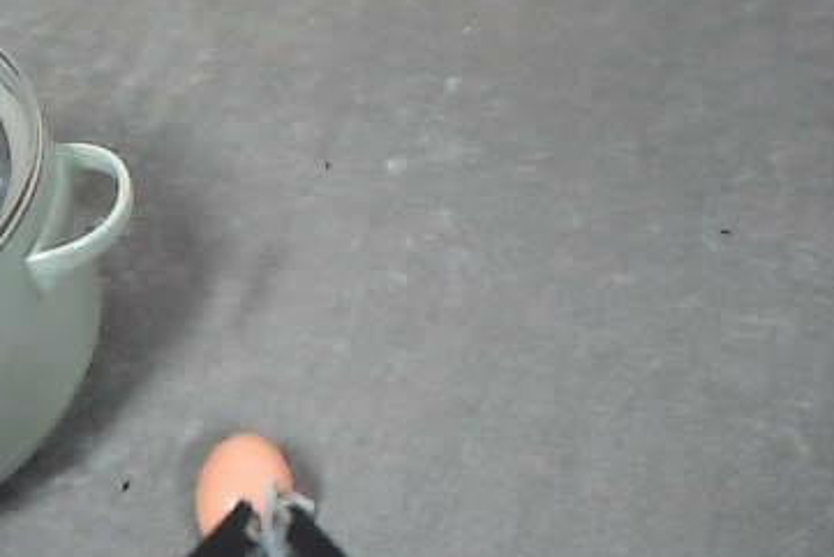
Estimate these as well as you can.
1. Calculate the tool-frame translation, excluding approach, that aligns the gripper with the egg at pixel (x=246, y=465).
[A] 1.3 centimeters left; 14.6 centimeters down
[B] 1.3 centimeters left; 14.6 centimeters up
[A] 1.3 centimeters left; 14.6 centimeters down
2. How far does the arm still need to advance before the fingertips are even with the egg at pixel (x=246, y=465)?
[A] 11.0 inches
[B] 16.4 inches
[A] 11.0 inches
